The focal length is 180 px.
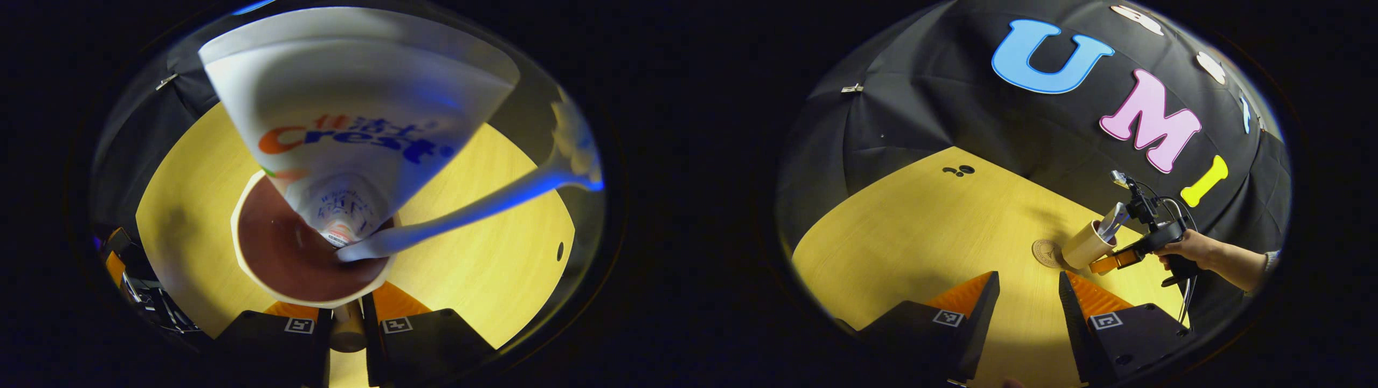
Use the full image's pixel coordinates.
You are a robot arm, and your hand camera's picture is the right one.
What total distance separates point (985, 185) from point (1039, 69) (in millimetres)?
426

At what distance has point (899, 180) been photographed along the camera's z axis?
0.34 meters

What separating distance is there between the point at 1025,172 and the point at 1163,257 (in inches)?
20.88

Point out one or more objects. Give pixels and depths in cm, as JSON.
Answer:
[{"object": "tan cup", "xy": [1086, 246], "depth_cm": 32.7}, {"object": "round cork coaster", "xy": [1046, 252], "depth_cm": 39.0}, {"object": "wooden table", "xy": [915, 237], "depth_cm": 25.8}]

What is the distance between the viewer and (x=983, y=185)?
0.50m

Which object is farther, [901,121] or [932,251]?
[901,121]

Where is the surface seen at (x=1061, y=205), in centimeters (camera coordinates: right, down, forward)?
(9.7, 2.7, 61.2)

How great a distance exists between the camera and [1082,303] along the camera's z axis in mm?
91

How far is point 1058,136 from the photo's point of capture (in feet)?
1.68

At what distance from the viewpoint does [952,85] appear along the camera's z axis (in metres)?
0.40

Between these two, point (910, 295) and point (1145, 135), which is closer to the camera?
point (910, 295)

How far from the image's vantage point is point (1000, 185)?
53.8 cm

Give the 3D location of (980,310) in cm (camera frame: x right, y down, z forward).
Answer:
(-3.3, 7.7, 8.0)

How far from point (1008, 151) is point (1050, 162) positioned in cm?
15.3

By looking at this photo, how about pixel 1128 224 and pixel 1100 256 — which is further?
pixel 1128 224

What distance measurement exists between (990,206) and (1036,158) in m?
0.26

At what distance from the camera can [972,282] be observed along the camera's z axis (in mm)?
116

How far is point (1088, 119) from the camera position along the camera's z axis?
0.46m
